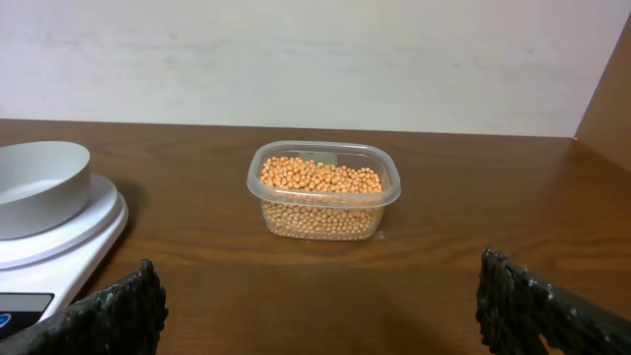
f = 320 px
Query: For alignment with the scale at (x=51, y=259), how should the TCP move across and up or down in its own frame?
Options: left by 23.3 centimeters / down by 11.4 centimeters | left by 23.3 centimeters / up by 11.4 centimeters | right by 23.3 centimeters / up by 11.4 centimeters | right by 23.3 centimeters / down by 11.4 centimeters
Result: left by 23.3 centimeters / down by 11.4 centimeters
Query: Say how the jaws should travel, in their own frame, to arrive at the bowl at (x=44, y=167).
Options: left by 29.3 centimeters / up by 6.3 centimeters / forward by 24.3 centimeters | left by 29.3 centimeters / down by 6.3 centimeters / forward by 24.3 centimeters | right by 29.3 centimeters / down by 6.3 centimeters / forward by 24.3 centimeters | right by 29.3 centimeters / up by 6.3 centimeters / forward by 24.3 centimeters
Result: left by 29.3 centimeters / down by 6.3 centimeters / forward by 24.3 centimeters
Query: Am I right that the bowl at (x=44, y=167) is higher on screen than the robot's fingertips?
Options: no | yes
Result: yes
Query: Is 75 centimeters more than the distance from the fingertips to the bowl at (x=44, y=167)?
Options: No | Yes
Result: Yes
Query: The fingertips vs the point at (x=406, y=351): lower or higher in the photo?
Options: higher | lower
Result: higher
